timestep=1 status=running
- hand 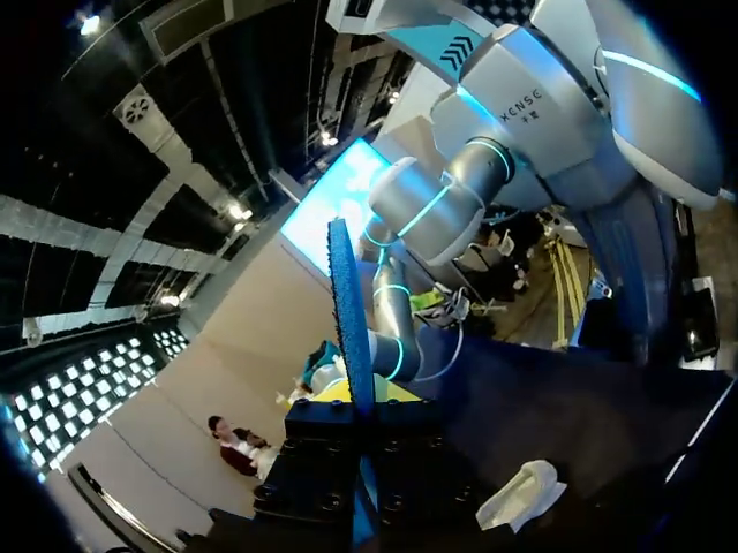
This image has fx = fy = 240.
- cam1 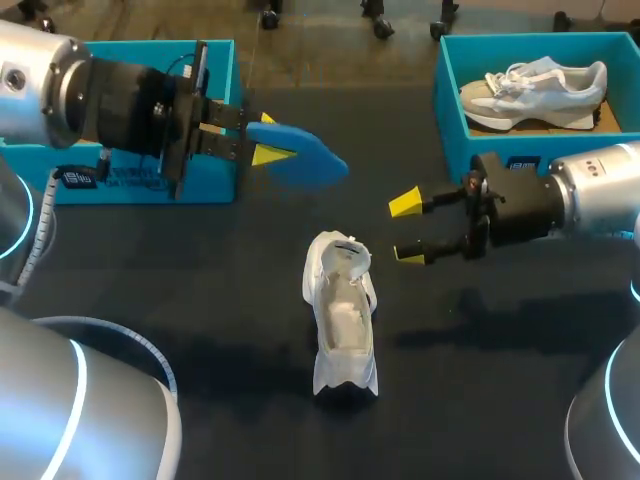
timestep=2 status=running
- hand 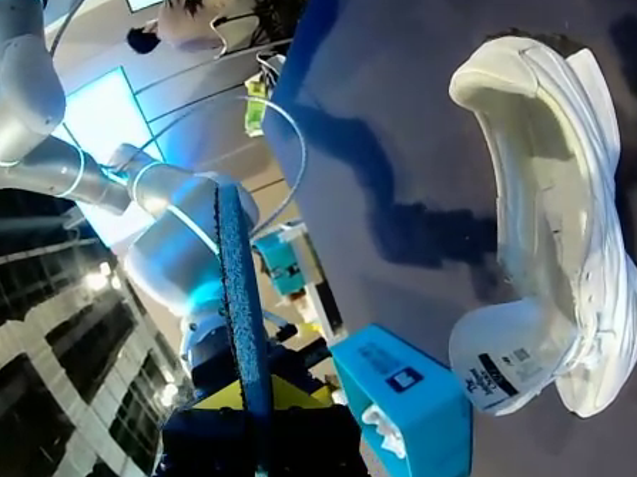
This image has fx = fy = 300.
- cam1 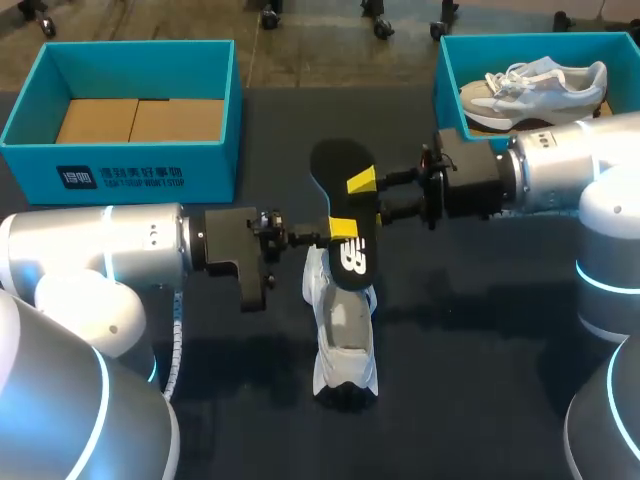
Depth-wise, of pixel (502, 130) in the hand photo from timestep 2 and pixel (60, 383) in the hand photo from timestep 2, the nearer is pixel (502, 130) in the hand photo from timestep 2.
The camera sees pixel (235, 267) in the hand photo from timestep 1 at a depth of 20.0ft.
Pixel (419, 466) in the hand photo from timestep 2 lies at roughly 1.3ft from the camera.
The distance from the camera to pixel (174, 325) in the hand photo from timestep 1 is 17.0ft.
